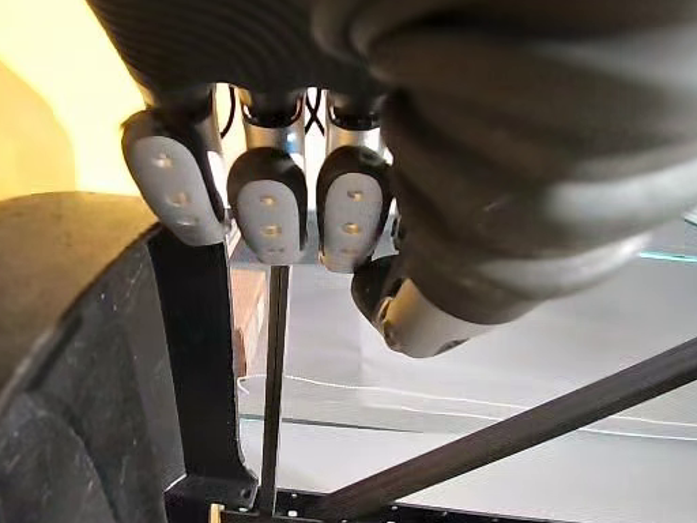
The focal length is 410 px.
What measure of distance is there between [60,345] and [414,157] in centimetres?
10.3

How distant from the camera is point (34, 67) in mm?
129

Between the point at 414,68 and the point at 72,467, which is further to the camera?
the point at 72,467

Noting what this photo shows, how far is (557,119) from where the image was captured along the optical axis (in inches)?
1.86

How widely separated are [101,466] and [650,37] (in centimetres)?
16.4

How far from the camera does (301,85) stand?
7.6 centimetres

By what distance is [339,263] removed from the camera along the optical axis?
11.5 centimetres

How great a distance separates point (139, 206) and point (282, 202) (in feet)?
0.188

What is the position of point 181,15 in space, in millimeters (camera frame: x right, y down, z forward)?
(-24, -36, 61)

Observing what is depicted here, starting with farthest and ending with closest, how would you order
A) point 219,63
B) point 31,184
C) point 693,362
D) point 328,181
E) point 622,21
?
point 693,362
point 31,184
point 328,181
point 219,63
point 622,21

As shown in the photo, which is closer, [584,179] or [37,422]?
[584,179]

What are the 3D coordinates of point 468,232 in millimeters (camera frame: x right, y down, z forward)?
(18, -4, 63)

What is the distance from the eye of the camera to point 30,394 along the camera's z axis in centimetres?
9.6

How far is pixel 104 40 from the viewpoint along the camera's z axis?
166 millimetres

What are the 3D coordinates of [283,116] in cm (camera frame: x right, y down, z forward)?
(-1.6, -3.5, 10.0)

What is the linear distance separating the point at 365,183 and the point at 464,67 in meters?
0.048

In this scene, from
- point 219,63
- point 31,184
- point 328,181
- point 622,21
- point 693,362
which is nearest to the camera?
point 622,21

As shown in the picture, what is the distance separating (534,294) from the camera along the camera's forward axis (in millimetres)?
67

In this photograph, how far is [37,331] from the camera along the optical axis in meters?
0.078

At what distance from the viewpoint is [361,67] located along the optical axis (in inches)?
2.75

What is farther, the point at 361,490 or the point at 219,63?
the point at 361,490

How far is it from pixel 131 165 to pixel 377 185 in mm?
54

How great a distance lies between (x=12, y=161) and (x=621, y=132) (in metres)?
0.154
